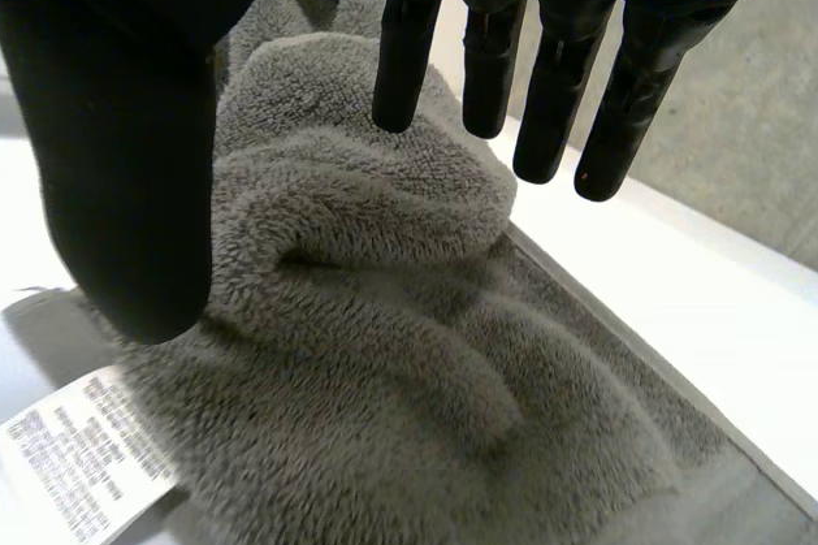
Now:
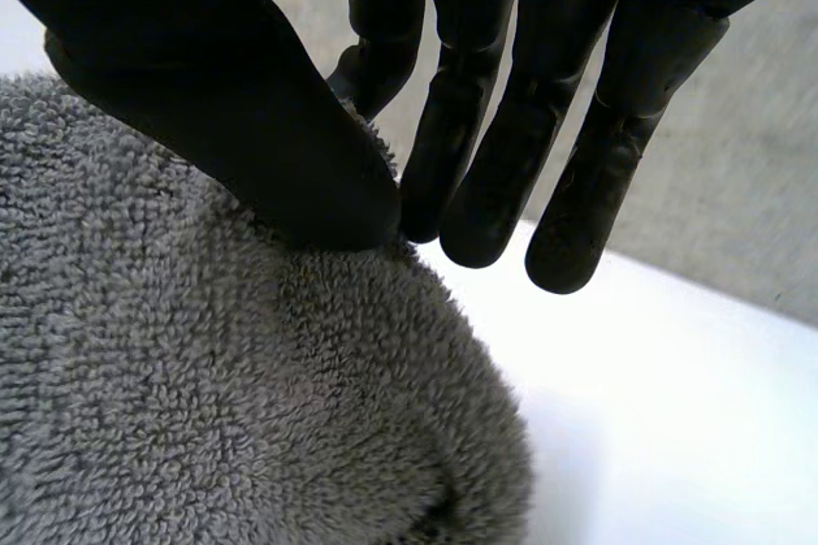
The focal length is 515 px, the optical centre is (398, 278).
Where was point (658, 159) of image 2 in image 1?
out of view
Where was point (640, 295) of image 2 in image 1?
out of view
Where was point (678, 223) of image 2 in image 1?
out of view
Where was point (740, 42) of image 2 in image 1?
out of view
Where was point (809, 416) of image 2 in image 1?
out of view
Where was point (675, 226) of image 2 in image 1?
out of view
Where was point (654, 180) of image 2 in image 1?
out of view
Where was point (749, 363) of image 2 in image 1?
out of view
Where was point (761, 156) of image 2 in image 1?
out of view
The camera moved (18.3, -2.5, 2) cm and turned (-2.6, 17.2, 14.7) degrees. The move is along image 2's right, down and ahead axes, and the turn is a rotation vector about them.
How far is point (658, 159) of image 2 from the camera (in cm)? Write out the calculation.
In image 1: out of view, so can't triangulate
Depth ≈ 54.4 cm
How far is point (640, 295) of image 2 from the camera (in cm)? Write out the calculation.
In image 1: out of view, so can't triangulate
Depth ≈ 50.6 cm
